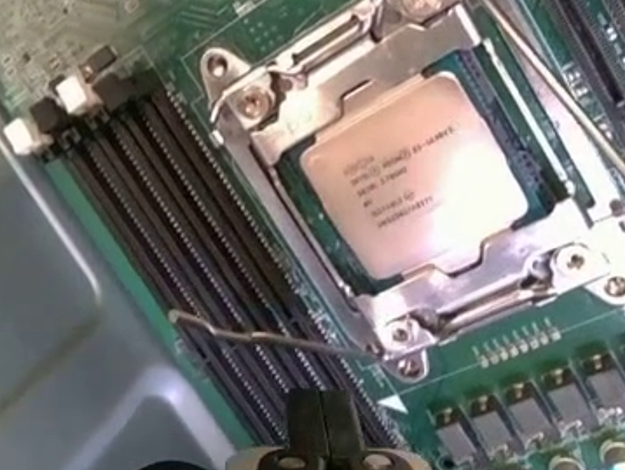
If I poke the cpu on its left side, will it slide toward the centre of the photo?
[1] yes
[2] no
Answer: 2
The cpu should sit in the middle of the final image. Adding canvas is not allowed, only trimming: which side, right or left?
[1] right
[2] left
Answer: 2
